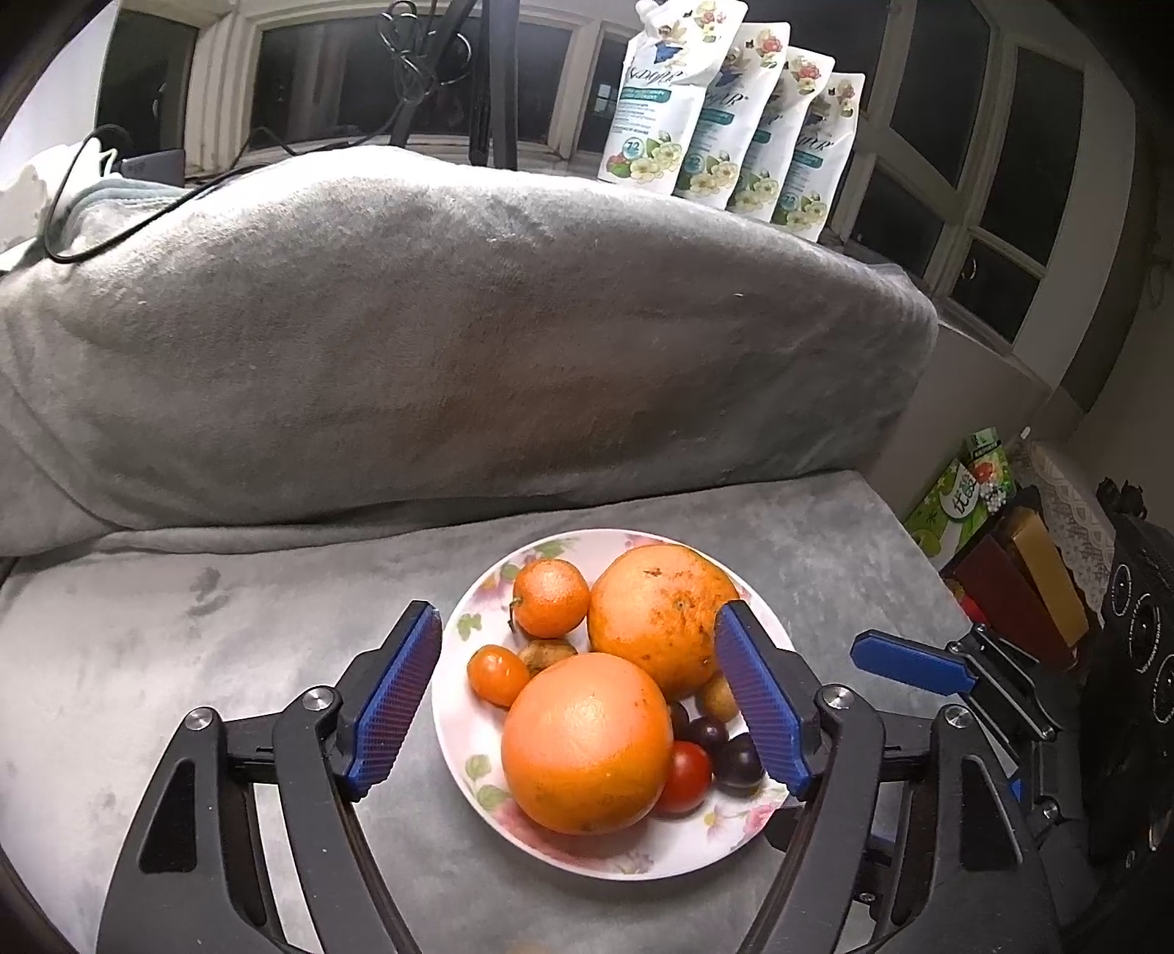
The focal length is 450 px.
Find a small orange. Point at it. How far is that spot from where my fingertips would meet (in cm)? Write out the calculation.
Where the fingertips would meet: at (577, 605), depth ~ 13.1 cm
Small orange: at (552, 594), depth ~ 19.4 cm
Forward = object depth - fingertip depth = 19.4 - 13.1 = 6.3 cm
Right of the fingertips ~ -1.1 cm
Down from the fingertips ~ 1.2 cm
Distance = sqrt(forward**2 + right**2 + down**2) = sqrt(6.3**2 + (-1.1)**2 + 1.2**2) = 6.5 cm
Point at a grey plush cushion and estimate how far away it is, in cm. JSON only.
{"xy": [230, 630], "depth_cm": 18.1}
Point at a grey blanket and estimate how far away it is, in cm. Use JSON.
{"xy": [373, 336], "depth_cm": 16.9}
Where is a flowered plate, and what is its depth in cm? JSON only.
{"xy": [658, 846], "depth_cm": 13.8}
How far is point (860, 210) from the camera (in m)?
1.01
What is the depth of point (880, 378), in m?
0.32
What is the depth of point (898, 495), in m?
0.57
